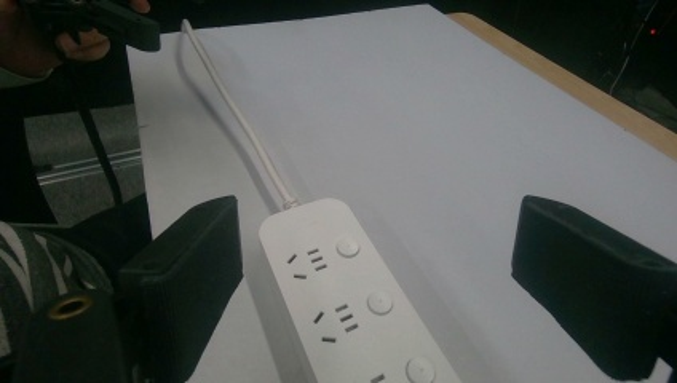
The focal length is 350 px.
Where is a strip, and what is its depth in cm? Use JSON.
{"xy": [352, 304], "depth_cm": 20.4}
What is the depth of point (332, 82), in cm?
42.9
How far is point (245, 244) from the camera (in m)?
0.262
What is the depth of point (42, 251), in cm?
25.6
